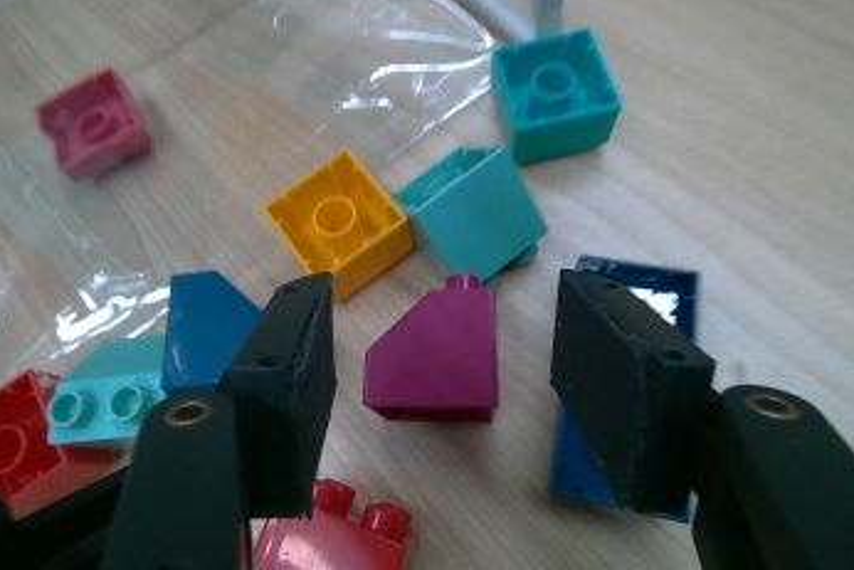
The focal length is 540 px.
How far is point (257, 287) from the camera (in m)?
0.175
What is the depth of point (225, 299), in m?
0.140
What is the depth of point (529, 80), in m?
0.176
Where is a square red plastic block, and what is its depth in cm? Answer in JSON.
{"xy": [339, 539], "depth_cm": 11.5}
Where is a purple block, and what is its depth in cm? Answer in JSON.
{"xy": [430, 373], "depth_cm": 12.4}
